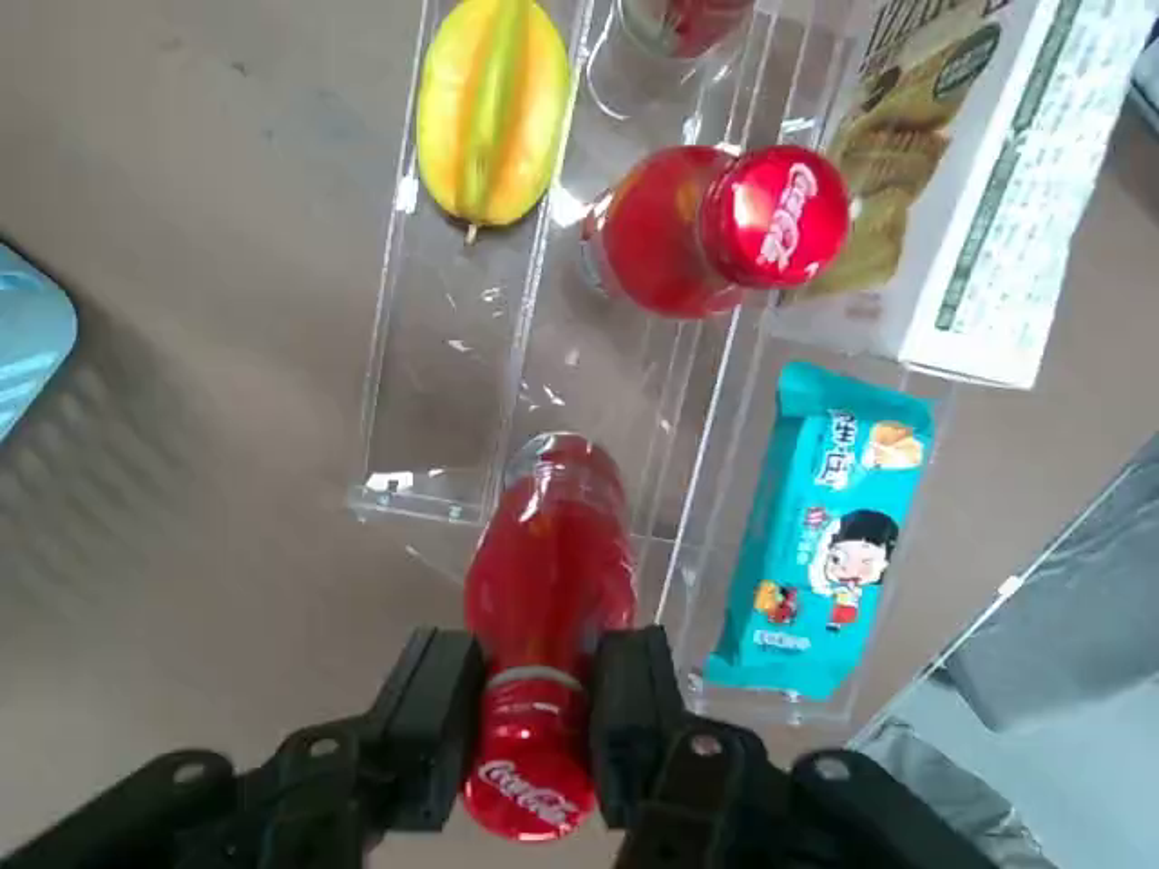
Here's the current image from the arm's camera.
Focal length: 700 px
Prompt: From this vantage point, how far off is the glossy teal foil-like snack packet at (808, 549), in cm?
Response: ~23.7 cm

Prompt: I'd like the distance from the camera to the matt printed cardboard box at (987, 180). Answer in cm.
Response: ~15.2 cm

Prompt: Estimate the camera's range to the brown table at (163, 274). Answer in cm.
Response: ~36.9 cm

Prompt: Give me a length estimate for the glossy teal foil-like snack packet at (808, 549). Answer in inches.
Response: ~4.6 in

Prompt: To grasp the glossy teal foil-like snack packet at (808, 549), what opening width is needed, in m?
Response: ~0.050 m

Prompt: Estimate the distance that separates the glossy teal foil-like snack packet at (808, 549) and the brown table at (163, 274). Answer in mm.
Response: ~351 mm

